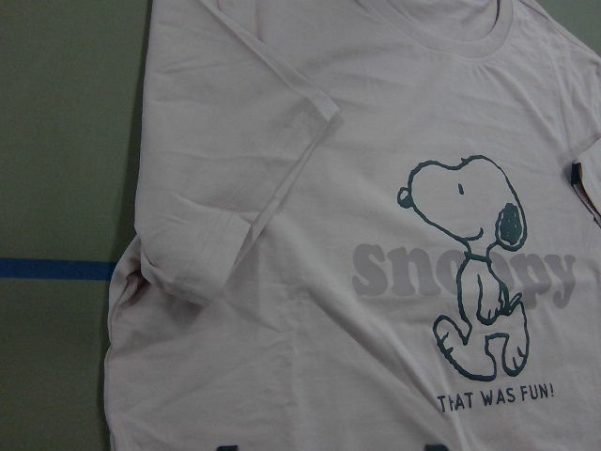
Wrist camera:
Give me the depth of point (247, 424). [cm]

24 cm

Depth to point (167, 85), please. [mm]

274 mm

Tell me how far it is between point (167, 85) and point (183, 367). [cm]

17 cm

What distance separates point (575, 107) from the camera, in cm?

42 cm

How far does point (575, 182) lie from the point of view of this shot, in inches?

16 in

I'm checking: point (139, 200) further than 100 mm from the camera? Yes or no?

yes

